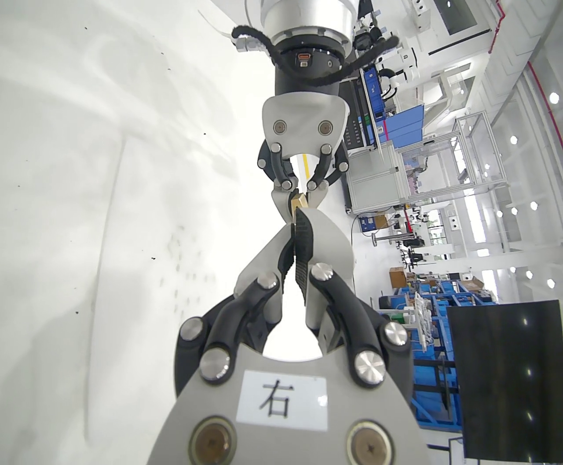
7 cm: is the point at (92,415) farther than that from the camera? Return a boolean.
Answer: True
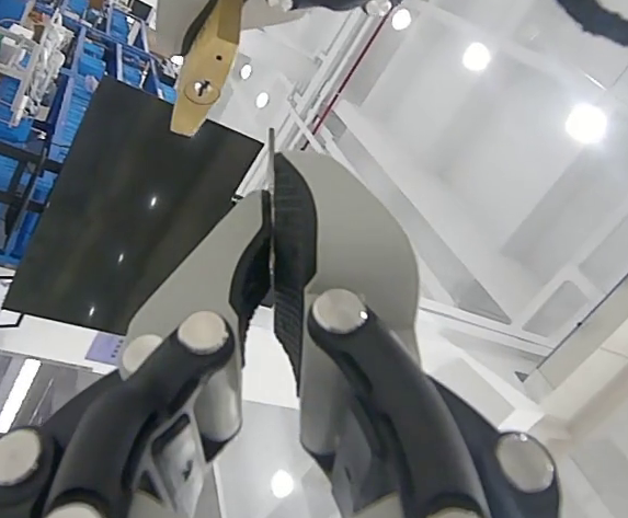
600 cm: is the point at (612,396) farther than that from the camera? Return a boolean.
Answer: False
